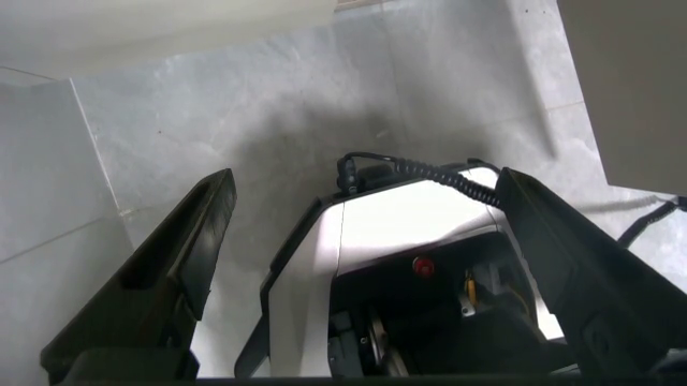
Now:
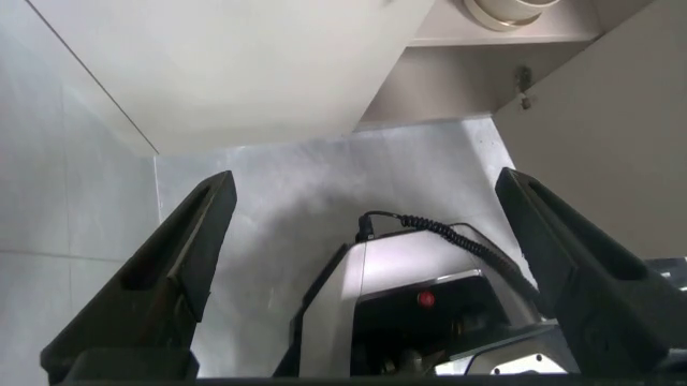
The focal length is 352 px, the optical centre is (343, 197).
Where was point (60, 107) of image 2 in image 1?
out of view
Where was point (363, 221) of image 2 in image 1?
[342, 166]
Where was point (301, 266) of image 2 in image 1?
[281, 198]
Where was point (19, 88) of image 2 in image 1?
out of view
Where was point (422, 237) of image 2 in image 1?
[422, 189]
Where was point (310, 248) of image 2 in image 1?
[291, 176]
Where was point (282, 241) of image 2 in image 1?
[255, 171]
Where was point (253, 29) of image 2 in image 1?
out of view
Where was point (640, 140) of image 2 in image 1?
out of view
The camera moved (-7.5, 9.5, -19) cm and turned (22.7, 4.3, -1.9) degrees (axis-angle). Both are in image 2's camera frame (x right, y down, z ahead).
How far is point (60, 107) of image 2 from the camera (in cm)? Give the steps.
Same point in image 1: out of view, so can't triangulate
Estimated depth ≈ 40.3 cm
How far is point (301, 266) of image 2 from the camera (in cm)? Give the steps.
Same point in image 1: (281, 198)
Lens distortion: small
Corrected for the turn = (281, 198) rotated by (-22.7, -4.3, 1.9) degrees = (244, 344)
Disparity in y = 344 - 266 = 78 px
Pixels from centre = 344 - 197 = 147 px
Depth = (focal length × move down - pixels from centre × move ahead) / disparity = (352 × 9.5 - 147 × (-19)) / 78 = (3344 - (-2793)) / 78 = 6137 / 78 = 78.7 cm
